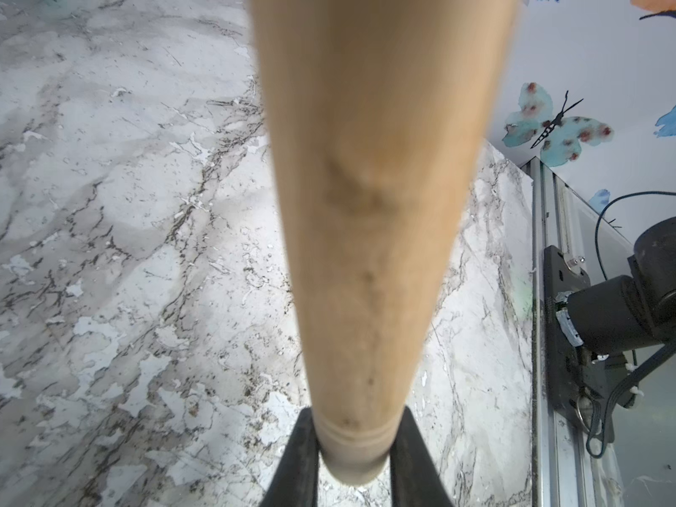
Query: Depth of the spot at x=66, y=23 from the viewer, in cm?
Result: About 21.3 cm.
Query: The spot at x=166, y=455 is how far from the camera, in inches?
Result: About 5.2 in.
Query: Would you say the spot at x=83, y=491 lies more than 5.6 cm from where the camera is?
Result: Yes.
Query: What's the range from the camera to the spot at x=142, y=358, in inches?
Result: About 5.7 in.
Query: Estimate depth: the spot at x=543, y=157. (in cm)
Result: About 49.2 cm.
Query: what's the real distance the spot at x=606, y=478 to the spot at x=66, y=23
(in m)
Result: About 0.545 m.
